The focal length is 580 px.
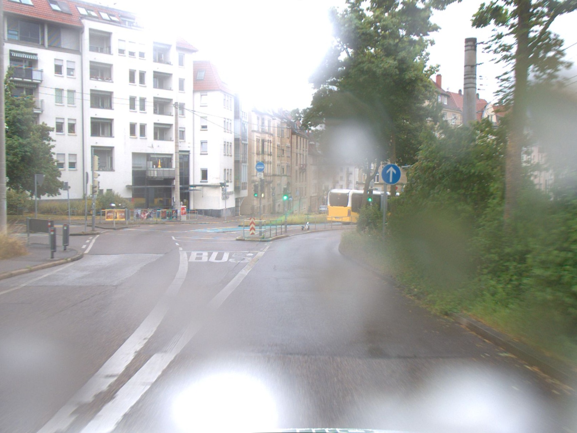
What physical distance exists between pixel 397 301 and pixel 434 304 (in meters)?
0.90

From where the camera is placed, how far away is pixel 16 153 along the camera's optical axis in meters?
41.1

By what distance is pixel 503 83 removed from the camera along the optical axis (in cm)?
894

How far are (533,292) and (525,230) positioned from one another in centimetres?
112

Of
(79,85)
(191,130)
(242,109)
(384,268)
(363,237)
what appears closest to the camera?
(384,268)

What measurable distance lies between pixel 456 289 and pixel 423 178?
3.30m

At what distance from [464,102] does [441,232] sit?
344 inches

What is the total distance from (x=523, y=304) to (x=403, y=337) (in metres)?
2.15

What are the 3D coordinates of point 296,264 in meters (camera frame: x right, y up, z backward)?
(0.26, -1.40, -17.89)

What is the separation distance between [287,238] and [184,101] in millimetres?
40698

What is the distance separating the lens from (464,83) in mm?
19229

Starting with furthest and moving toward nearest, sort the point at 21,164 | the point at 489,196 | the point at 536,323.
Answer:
1. the point at 21,164
2. the point at 489,196
3. the point at 536,323

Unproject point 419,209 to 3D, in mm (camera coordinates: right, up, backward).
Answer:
(3071, 155, -13602)

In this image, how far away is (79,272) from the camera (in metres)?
15.5

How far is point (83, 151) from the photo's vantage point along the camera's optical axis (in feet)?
199

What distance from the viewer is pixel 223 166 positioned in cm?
7198

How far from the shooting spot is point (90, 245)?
2534cm

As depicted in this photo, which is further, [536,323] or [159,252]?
[159,252]

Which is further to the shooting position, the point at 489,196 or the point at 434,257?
the point at 434,257

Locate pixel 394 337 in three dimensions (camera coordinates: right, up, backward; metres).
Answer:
(1.34, -1.45, -7.34)

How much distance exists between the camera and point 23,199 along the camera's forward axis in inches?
2102

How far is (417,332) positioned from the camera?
766cm

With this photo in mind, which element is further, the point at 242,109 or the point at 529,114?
the point at 242,109
